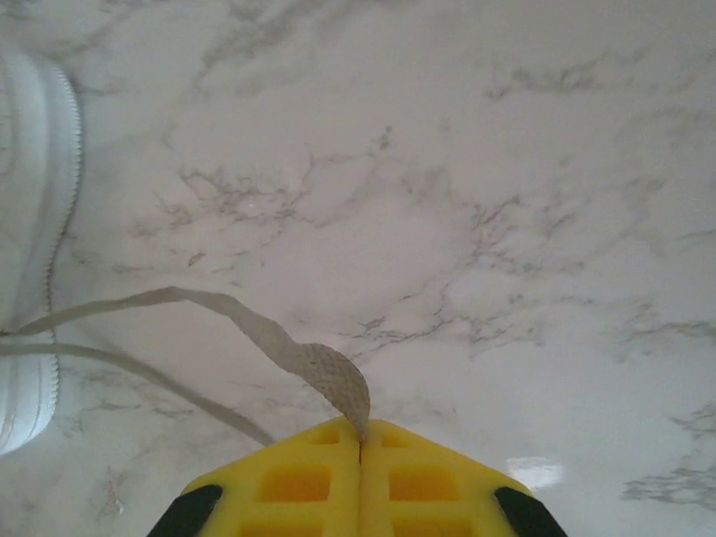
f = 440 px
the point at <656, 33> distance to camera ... 26 cm.
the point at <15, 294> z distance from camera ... 28 cm.
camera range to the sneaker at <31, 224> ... 28 cm.
